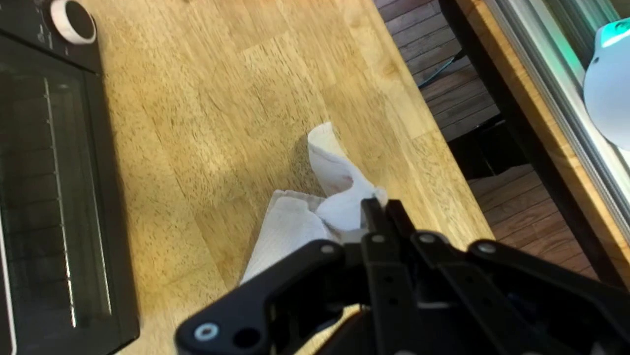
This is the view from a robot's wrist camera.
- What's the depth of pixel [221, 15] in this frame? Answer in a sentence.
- Along the camera's viewing axis, pixel [221, 15] is 43.5 centimetres out.
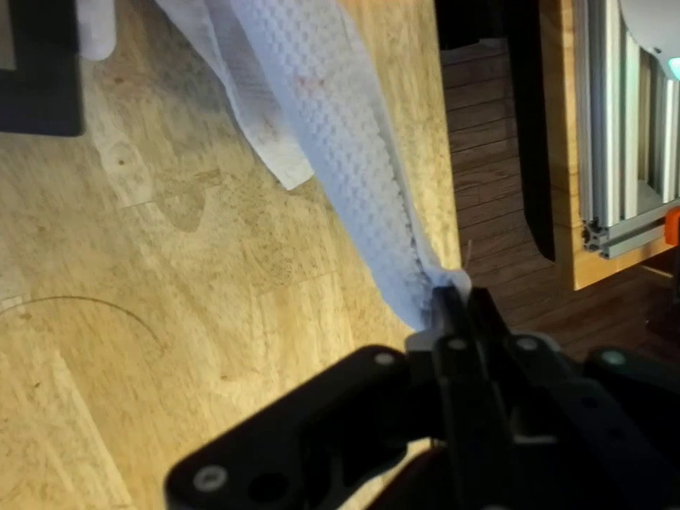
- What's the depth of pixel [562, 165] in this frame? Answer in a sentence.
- Along the camera's viewing axis, pixel [562, 165] is 50.1 centimetres out.
